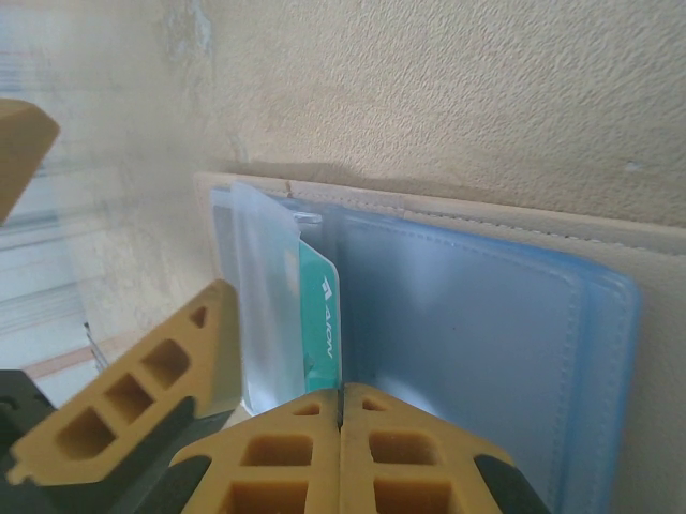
With 12 o'clock as straight ahead, which is closer to the direction of the card holder at (506, 337) for a viewer in front of the camera looking back at it: 9 o'clock or 3 o'clock?
(A) 3 o'clock (B) 9 o'clock
Answer:
B
If this picture were projected onto a translucent screen, which side would the card holder at (506, 337) be on for someone watching from behind it: right or left?
(A) right (B) left
Answer:
B
